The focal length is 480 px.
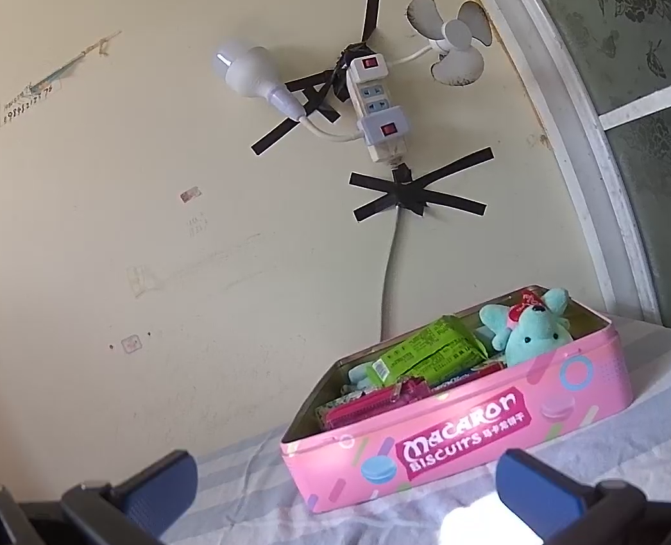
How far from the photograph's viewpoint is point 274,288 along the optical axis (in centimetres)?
70.7

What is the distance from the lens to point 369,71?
2.051 feet

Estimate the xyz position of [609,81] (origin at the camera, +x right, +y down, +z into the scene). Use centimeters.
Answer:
(36.4, -27.7, 54.1)

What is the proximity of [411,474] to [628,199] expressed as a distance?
1.749ft

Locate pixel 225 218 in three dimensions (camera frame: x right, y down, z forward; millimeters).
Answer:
(-164, -83, 705)

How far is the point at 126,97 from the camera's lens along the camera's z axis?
70.1 cm

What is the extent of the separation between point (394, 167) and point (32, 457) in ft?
2.693

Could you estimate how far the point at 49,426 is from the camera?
2.365 feet

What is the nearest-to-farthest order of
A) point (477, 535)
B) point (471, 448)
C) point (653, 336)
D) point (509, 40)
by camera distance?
point (477, 535) < point (471, 448) < point (653, 336) < point (509, 40)

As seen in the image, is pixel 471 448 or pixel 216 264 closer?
pixel 471 448

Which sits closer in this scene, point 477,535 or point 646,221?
point 477,535

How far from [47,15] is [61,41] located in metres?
0.087

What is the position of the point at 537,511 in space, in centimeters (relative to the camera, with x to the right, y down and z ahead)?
(4.8, 5.6, 9.7)

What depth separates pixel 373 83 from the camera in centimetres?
64.7

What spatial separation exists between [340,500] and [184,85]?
2.106 feet

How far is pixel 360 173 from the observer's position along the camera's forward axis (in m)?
0.700

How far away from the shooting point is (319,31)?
69.4 cm

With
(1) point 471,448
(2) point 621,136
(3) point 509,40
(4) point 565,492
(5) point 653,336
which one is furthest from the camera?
(3) point 509,40

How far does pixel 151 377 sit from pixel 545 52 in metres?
0.803

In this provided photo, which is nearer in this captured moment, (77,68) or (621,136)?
(621,136)

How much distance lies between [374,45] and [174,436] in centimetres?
69.9

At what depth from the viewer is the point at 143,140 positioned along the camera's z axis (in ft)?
2.306

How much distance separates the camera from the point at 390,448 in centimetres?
35.0
